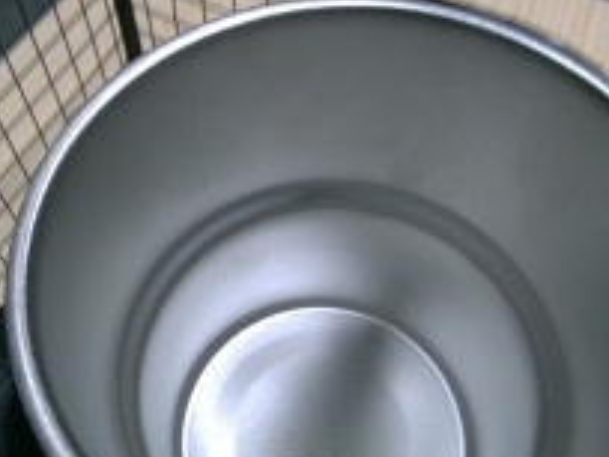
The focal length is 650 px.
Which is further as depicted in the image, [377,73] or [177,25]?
[177,25]

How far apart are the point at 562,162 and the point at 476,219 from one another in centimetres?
1.6

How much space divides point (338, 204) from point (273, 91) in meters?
0.023

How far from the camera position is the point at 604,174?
0.257 feet

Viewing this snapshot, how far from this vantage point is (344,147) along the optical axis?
9.4 centimetres

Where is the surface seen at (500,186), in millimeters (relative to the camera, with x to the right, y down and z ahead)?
(27, -6, 90)

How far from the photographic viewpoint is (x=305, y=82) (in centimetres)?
8.5

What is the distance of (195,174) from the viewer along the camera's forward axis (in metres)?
0.087

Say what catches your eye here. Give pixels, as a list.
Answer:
- cup (371, 336)

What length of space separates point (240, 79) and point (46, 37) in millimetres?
372

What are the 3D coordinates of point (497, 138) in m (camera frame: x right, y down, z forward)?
(0.025, -0.012, 0.087)

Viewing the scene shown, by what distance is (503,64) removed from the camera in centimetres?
8.0

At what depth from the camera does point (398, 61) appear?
0.084 metres

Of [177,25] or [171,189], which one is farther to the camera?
[177,25]

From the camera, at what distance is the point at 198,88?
7.9 centimetres

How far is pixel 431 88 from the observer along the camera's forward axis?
0.282 feet
